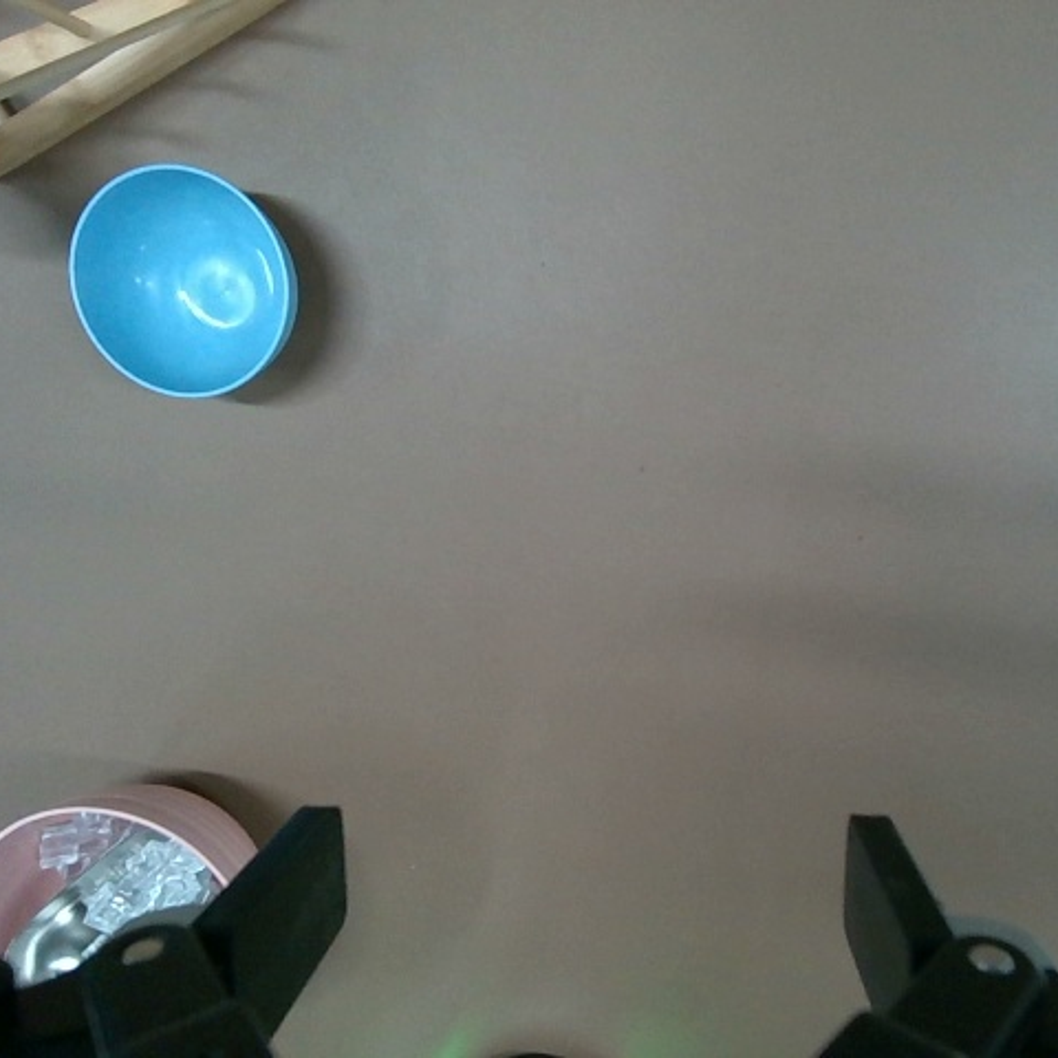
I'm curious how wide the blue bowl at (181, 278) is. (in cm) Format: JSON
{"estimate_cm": 13.5}
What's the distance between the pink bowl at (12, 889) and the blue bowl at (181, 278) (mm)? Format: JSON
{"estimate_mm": 442}
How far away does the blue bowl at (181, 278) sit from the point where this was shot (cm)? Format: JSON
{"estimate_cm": 54.4}
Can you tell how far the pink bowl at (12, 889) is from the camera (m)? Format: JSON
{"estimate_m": 0.596}
